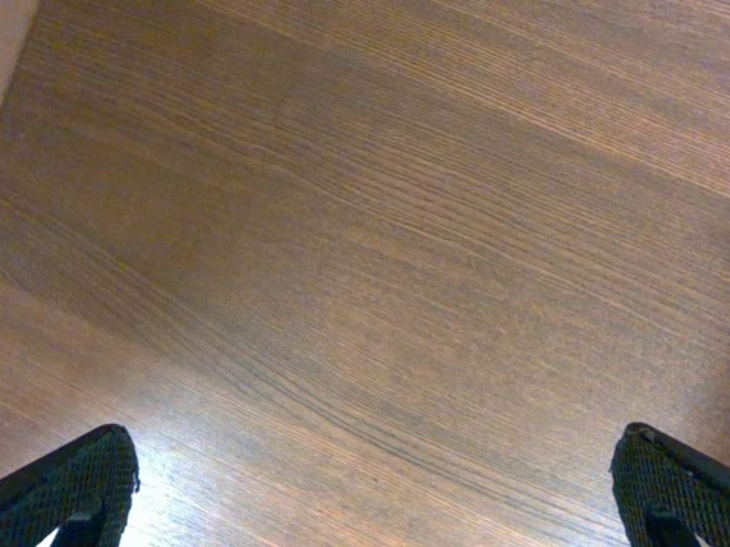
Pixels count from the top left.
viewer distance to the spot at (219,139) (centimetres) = 39.7
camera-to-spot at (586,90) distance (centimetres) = 35.2
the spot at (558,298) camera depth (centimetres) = 35.2
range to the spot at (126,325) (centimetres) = 40.8
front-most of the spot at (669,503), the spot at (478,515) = spot at (669,503)
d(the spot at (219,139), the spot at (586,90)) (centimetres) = 28.1
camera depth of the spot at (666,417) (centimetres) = 33.9
